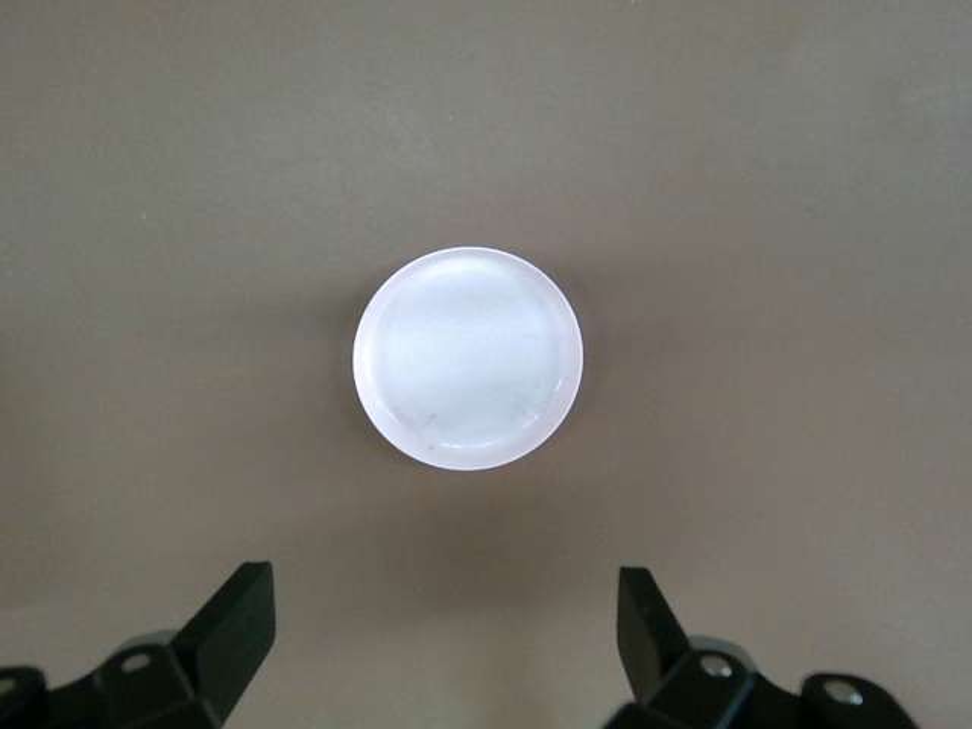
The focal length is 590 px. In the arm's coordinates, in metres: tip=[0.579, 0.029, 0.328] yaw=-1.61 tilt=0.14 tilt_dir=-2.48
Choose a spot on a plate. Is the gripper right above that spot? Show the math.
Plate: at (467, 340)
Going straight down, the gripper lands at: (435, 351)
Offset right in the image ≈ 0.026 m
Offset up in the image ≈ 0.008 m
Image right, in the arm's axes = (cos(yaw), sin(yaw)) = (cos(-1.61), sin(-1.61)) = (-0.039, -0.999)
Image up, in the arm's axes = (-sin(yaw), cos(yaw)) = (0.999, -0.039)
Move = offset right × image right + offset up × image up = 0.026 × (-0.039, -0.999) + 0.008 × (0.999, -0.039) = (0.007, -0.026) m
Goal = tip + move = (0.579, 0.029) + (0.007, -0.026) = (0.586, 0.003) m
Length of the move = √(0.007² + (-0.026)²) = 0.027 m
Lined up (within 0.02 m)? 0.027 ≥ 0.02, so no
